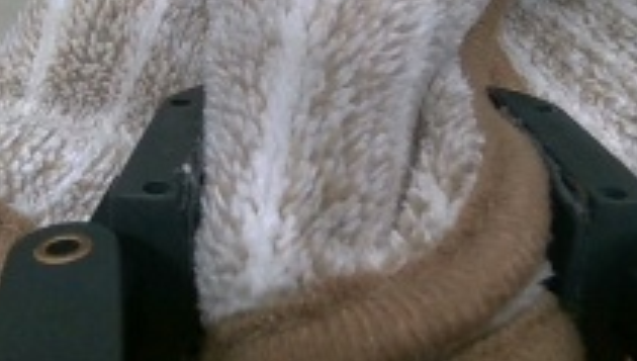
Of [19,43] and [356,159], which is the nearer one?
[356,159]

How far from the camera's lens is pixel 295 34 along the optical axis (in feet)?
0.261

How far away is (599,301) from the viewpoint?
0.255 feet

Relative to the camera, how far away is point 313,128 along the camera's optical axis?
0.078 metres

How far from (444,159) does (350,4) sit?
0.075 feet

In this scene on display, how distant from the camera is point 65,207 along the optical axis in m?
0.092

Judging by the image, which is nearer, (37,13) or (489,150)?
(489,150)

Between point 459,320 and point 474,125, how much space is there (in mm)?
26

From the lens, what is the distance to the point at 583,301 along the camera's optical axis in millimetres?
78

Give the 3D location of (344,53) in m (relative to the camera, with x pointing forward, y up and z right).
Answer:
(0.079, 0.016, 0.003)

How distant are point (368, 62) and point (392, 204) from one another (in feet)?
0.058

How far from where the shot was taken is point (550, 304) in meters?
0.079

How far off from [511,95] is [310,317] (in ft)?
0.148

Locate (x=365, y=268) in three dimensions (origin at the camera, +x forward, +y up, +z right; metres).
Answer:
(0.079, -0.010, 0.005)

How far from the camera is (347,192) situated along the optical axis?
78 mm

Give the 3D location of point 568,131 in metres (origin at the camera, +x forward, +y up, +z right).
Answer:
(0.088, 0.007, 0.033)

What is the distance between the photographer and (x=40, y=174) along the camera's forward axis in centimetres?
9.3

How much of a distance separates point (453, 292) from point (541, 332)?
11 millimetres

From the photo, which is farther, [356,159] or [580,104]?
[580,104]

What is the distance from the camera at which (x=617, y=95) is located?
0.121 m

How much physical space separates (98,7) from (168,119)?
0.030m
